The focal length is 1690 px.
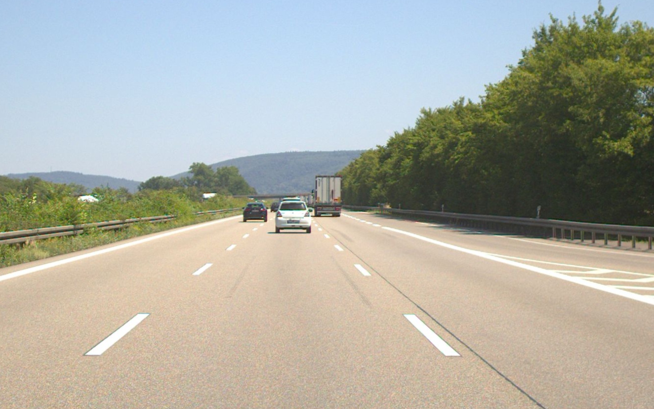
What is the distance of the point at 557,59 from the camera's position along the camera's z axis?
78.1 metres

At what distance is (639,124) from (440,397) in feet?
191

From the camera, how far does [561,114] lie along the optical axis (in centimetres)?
7616

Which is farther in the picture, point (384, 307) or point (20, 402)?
point (384, 307)

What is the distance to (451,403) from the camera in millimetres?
12819

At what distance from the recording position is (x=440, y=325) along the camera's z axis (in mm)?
20483

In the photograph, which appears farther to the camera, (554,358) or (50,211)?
(50,211)

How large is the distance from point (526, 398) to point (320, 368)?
2.70m

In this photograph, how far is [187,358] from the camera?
1600 cm

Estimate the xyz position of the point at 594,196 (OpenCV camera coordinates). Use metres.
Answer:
(12.09, -0.38, 76.75)

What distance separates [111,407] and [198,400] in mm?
840

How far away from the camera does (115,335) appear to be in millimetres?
18710

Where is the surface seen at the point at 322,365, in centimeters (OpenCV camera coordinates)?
(-4, 147, 1560)

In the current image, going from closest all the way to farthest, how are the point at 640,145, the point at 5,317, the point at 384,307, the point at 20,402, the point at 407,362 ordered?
1. the point at 20,402
2. the point at 407,362
3. the point at 5,317
4. the point at 384,307
5. the point at 640,145

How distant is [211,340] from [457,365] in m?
3.55

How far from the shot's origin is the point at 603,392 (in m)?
13.4

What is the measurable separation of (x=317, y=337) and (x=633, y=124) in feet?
173

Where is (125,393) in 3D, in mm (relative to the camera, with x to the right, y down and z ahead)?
(-1578, 1473, 13238)

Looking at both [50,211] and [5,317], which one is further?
[50,211]

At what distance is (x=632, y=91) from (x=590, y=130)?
2914 mm

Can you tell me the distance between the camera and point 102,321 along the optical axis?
808 inches

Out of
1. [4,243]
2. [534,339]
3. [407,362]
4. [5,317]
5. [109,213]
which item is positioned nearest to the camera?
[407,362]

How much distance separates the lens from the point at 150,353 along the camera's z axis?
1661 cm
